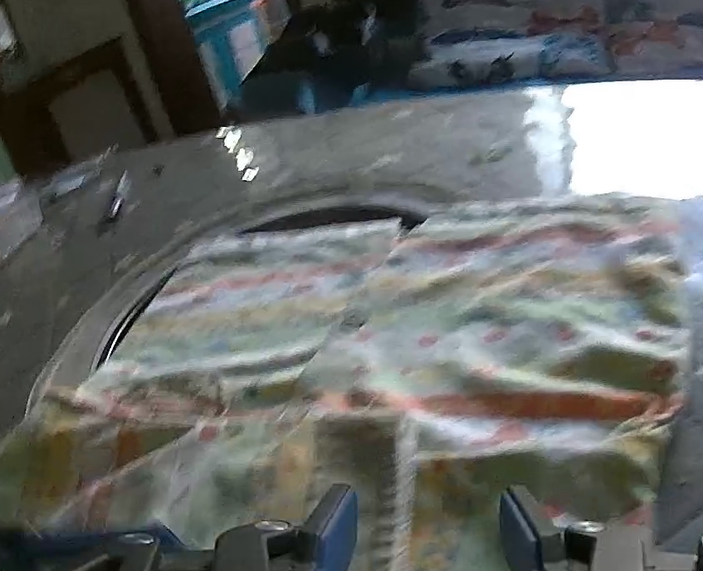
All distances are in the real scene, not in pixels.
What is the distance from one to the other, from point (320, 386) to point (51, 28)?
3.296m

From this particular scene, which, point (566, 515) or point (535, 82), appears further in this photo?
point (535, 82)

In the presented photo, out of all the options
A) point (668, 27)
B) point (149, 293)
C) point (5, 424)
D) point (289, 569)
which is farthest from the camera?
point (668, 27)

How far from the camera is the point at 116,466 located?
0.856 ft

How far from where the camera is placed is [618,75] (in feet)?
5.153

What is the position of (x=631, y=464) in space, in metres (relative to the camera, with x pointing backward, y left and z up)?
(-0.180, -0.091, -0.058)

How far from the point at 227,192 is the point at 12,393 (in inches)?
10.36

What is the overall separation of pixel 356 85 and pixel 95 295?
150.0cm

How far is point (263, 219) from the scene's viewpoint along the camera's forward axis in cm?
48.5

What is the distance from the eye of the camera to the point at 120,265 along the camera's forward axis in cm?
49.8

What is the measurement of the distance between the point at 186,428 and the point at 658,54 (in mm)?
1735

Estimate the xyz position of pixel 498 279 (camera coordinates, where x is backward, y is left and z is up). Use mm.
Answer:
(-315, -76, 4)

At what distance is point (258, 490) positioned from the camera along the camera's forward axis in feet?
0.729

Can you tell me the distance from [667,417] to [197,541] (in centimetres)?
17.7

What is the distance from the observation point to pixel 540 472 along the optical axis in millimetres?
193

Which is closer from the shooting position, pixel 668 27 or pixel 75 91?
pixel 668 27

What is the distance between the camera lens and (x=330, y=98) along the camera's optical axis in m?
1.674

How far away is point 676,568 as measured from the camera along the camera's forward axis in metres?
0.075

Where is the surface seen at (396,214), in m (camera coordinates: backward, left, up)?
(-0.421, -0.030, 0.049)

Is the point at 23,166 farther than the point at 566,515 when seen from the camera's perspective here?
Yes

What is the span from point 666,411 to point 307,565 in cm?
16.4

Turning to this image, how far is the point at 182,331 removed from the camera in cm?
37.6

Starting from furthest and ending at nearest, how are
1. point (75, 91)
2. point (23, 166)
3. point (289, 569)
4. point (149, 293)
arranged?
point (23, 166) → point (75, 91) → point (149, 293) → point (289, 569)
